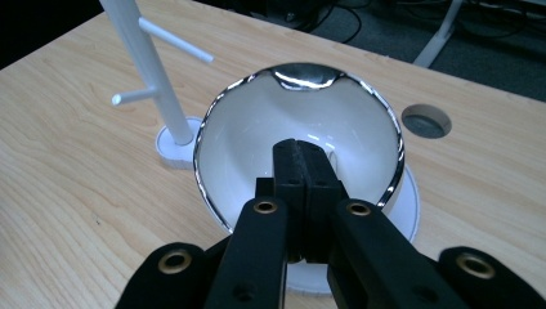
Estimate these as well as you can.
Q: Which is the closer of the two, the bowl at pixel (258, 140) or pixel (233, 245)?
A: pixel (233, 245)
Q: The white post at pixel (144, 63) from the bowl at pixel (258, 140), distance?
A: 4.1 inches
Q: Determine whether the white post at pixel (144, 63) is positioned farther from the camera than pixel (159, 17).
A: nope
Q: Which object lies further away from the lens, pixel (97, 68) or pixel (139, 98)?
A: pixel (97, 68)
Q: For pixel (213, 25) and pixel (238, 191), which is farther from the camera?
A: pixel (213, 25)
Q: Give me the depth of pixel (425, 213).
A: 9.3 inches
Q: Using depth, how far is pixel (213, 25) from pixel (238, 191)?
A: 13.0 inches
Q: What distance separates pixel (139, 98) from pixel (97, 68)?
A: 10.0 inches
